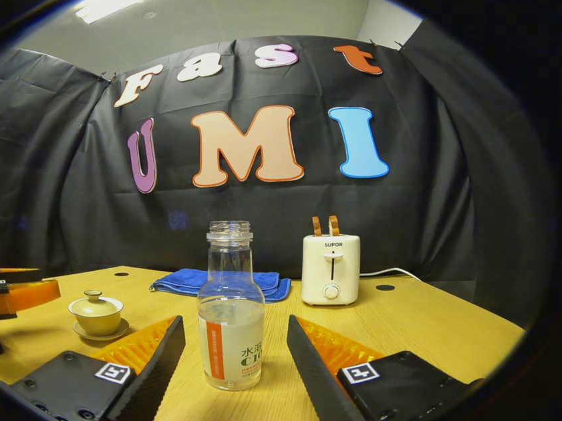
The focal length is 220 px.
> What's nearer the camera in this picture, the bottle at x=229, y=312 or the spot at pixel x=188, y=75?
the bottle at x=229, y=312
> The spot at pixel x=107, y=255 — depth?
722 millimetres
> Find the distance between the teacup at x=95, y=312 and the camera.
182 millimetres
> How far is the teacup at x=95, y=312 away from the bottle at x=229, y=312?
232 millimetres
> Report the depth value at the spot at pixel x=116, y=233.
719 millimetres
> Camera-to-spot at pixel x=297, y=192 range?
672 millimetres
> As seen in the photo, which lies farther from the camera: the spot at pixel x=344, y=199 or the spot at pixel x=189, y=343?
the spot at pixel x=344, y=199
